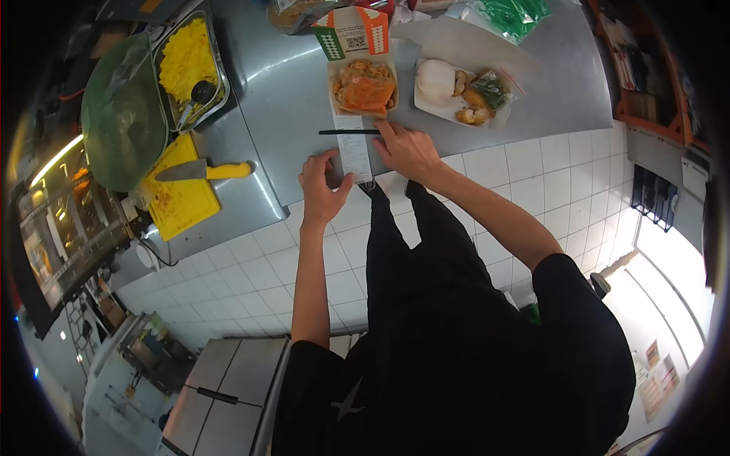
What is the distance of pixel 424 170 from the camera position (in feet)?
1.248

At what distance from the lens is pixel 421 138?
1.220ft

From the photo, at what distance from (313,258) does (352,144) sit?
240 mm

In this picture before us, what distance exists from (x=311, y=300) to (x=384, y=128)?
0.344m

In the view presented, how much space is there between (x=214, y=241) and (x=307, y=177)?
15.43 inches

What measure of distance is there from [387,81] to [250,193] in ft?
1.280

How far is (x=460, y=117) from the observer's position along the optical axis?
1.203 feet

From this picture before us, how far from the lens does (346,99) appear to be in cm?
36.6

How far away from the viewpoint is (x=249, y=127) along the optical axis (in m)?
0.446

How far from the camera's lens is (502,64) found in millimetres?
264

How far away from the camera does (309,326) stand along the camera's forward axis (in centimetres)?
41.2

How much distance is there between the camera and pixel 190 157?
1.521 ft

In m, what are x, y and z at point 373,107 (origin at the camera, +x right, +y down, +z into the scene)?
(0.016, -0.219, 0.364)

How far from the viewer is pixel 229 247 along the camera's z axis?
1.647 m

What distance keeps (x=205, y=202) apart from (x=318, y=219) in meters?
0.359

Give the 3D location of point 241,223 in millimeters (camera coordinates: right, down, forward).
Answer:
(-321, -28, 552)

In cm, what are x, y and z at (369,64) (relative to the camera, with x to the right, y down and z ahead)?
(1.1, -31.3, 34.8)
